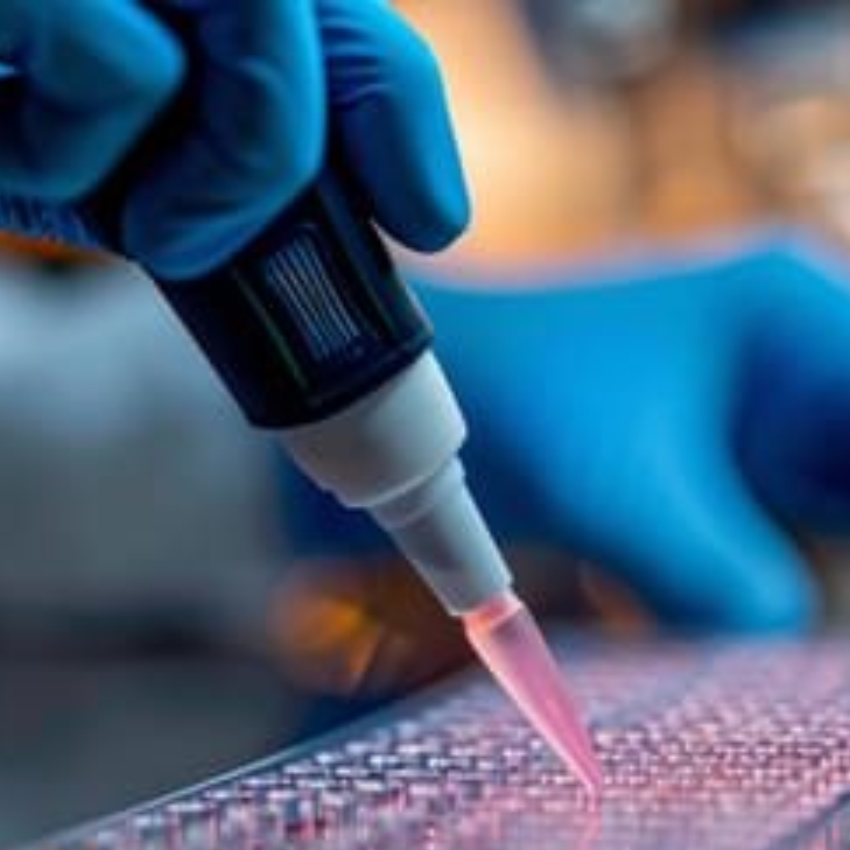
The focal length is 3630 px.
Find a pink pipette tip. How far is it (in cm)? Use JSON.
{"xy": [533, 680], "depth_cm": 40.7}
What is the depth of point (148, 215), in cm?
36.9
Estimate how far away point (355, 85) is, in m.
0.385
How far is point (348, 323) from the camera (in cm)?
37.7
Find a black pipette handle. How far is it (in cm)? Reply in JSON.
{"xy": [306, 309], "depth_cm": 37.5}
